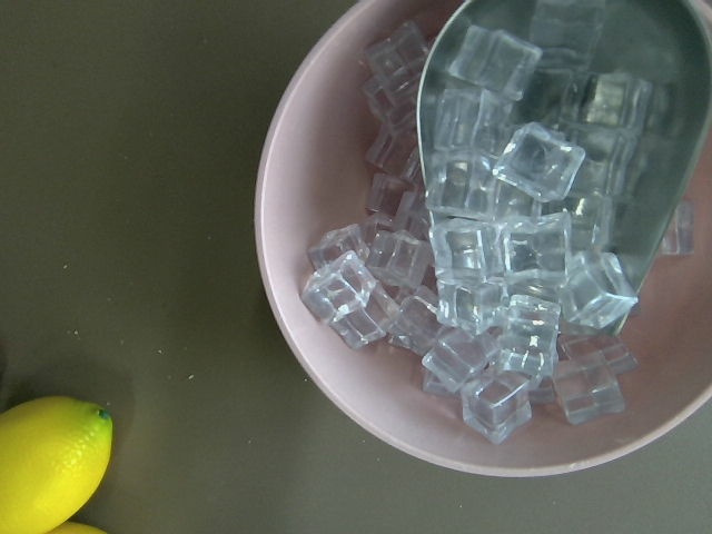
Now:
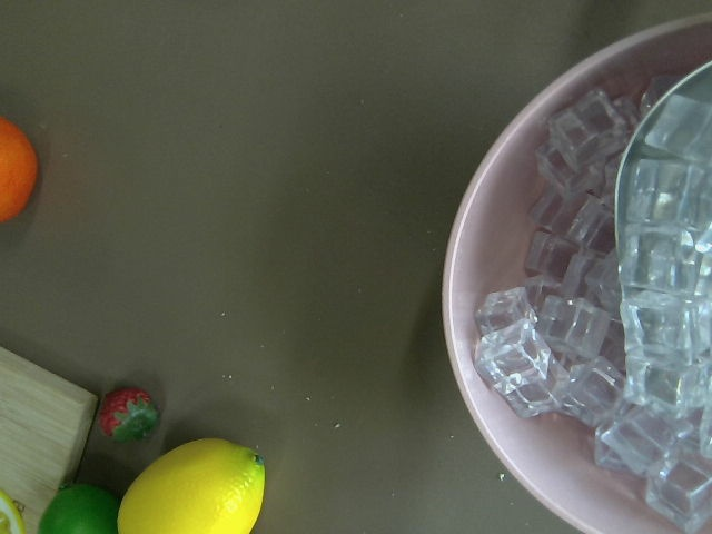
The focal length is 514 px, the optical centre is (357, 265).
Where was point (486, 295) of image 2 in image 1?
[324, 232]
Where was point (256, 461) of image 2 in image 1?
[100, 415]
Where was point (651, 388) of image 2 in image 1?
[460, 310]
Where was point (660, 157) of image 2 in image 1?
[459, 86]
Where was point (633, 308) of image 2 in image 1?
[442, 233]
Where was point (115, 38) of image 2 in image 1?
out of view
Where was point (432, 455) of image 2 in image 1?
[287, 400]
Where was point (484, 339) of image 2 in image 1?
[316, 273]
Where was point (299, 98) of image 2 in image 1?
[139, 36]
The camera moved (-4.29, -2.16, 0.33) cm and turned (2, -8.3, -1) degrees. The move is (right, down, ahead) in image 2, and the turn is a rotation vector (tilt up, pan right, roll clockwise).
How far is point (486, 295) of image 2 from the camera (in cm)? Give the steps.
Match in image 1: (324, 232)
Lens distortion: small
With the camera's turn undone = (324, 232) rotated by (-2, 8.3, 1) degrees = (399, 250)
Disparity in x = 399 - 486 = -87 px
Pixels from centre = 399 - 357 = 42 px
Depth = (focal length * move right - pixels from centre * move ahead) / disparity = (514 * (-4.29) - 42 * 0.33) / (-87) = (-2205.06 - 13.86) / (-87) = -2218.92 / (-87) = 25.5 cm
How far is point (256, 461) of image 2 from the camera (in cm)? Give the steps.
Match in image 1: (100, 415)
Lens distortion: small
With the camera's turn undone = (100, 415) rotated by (-2, 8.3, 1) degrees = (183, 422)
Disparity in x = 183 - 256 = -73 px
Pixels from centre = 183 - 357 = -174 px
Depth = (focal length * move right - pixels from centre * move ahead) / disparity = (514 * (-4.29) - (-174) * 0.33) / (-73) = (-2205.06 - (-57.42)) / (-73) = -2147.64 / (-73) = 29.4 cm
